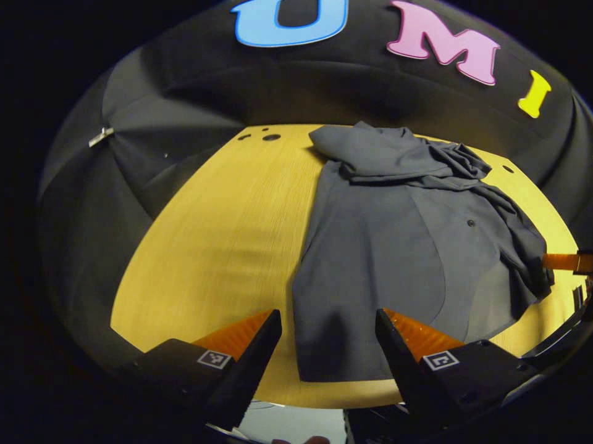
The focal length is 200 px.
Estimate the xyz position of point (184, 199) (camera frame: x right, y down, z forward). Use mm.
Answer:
(-254, -57, 392)

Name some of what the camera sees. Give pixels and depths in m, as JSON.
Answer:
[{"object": "shirt", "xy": [404, 246], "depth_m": 0.238}, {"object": "yellow wooden table", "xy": [212, 234], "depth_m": 0.307}]

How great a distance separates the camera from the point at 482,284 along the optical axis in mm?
165

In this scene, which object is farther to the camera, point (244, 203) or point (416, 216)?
point (244, 203)

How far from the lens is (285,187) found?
0.364 metres

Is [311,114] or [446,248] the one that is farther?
[311,114]

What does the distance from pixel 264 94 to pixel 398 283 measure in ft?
2.047

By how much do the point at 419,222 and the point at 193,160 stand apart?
0.716m

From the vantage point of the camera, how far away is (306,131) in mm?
536

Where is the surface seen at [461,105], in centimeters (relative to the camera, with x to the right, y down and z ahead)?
(47.6, -42.4, 33.6)

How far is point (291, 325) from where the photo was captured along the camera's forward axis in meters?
0.196

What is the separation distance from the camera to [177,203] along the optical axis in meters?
0.389

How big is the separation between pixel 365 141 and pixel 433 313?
1.251 feet

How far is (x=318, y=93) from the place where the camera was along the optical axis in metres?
0.453

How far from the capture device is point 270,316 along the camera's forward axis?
0.412ft

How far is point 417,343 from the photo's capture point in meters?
0.073

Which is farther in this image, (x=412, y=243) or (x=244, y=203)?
(x=244, y=203)

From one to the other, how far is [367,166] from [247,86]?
45.1 centimetres
